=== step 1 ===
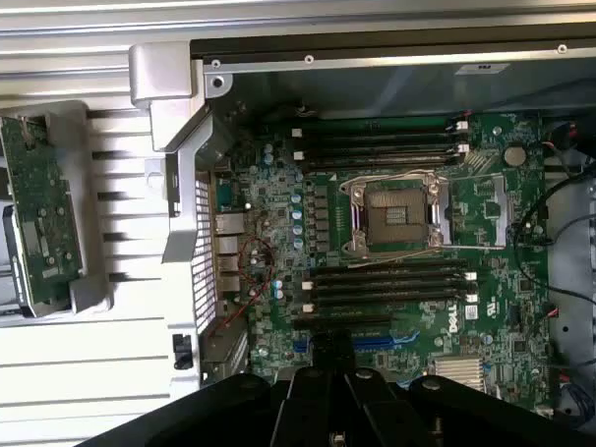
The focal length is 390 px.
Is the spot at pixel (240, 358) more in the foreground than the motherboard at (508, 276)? Yes
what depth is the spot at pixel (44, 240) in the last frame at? 31.8 cm
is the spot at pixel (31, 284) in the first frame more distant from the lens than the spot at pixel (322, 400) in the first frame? Yes
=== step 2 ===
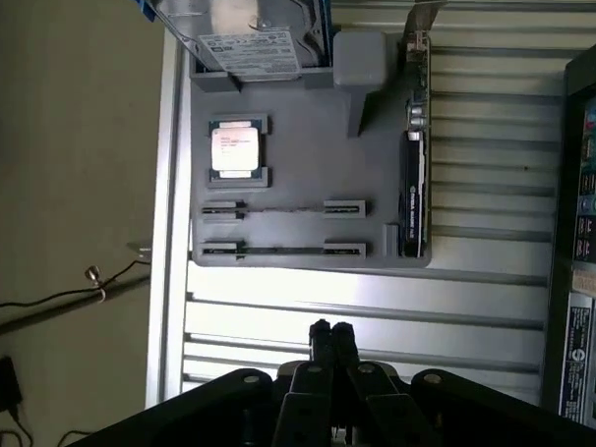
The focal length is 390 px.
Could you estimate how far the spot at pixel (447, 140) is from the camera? 34.0 cm
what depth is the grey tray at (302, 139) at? 34.6 cm
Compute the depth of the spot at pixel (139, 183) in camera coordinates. 124.9 cm
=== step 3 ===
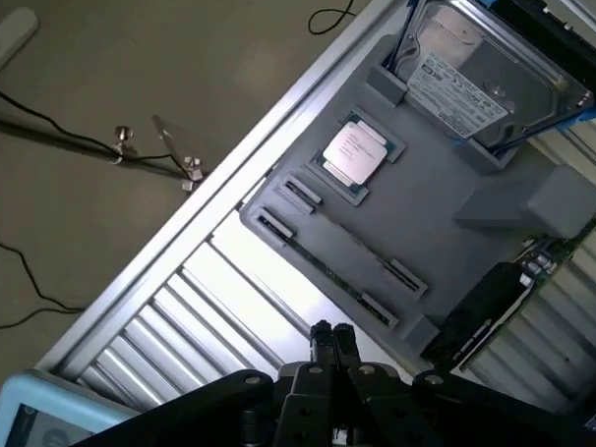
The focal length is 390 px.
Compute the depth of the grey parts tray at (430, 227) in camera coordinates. 32.2 cm
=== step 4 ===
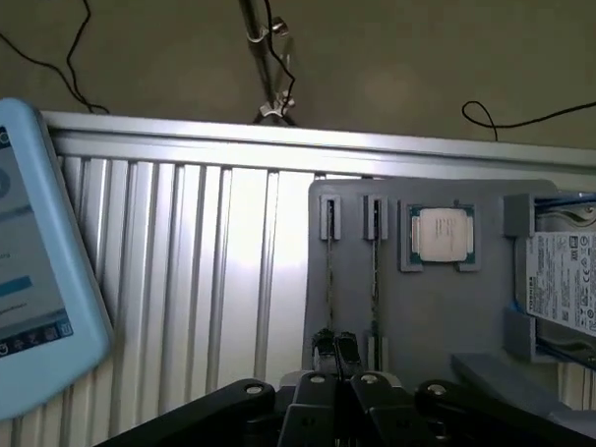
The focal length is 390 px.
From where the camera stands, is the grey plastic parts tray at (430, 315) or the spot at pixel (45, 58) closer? The grey plastic parts tray at (430, 315)
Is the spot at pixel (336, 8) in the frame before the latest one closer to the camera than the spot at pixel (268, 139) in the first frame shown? No
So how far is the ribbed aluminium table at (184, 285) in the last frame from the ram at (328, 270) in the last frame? 12.0 cm
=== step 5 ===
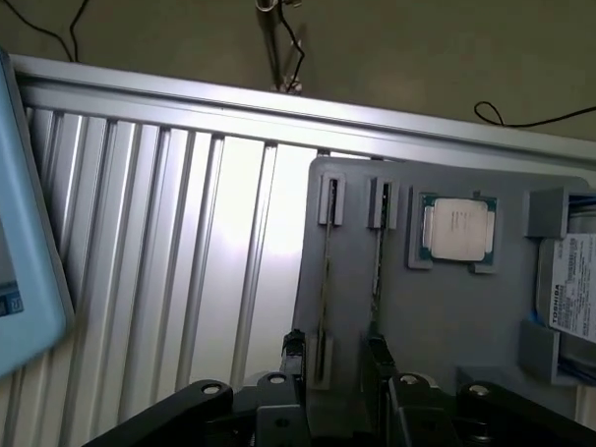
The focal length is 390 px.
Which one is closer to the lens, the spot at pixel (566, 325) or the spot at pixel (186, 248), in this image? The spot at pixel (566, 325)
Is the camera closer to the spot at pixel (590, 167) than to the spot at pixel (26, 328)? No
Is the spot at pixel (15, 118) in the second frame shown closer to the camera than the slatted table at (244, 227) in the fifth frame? No
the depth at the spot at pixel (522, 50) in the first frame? 20.8 cm
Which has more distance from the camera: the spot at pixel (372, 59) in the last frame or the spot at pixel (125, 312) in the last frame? The spot at pixel (372, 59) in the last frame
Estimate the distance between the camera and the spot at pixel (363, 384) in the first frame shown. 10.1 cm
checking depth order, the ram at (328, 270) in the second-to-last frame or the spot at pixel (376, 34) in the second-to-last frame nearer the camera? The ram at (328, 270) in the second-to-last frame
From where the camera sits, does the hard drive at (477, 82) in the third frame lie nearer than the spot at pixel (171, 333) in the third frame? Yes
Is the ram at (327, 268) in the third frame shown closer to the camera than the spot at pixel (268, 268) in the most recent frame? No
